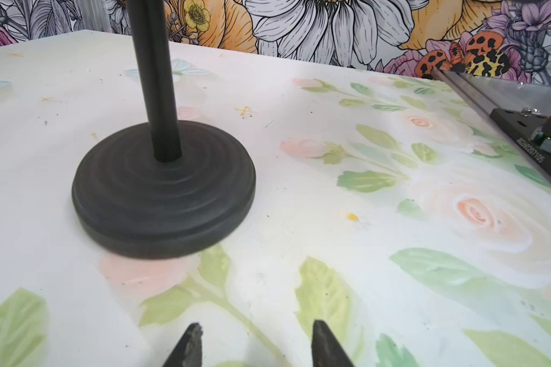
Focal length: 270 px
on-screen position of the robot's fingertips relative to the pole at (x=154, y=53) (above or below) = below
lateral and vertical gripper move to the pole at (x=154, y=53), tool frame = left 5.6 centimeters, then up 8.0 centimeters
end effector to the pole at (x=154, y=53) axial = 9.6 centimeters
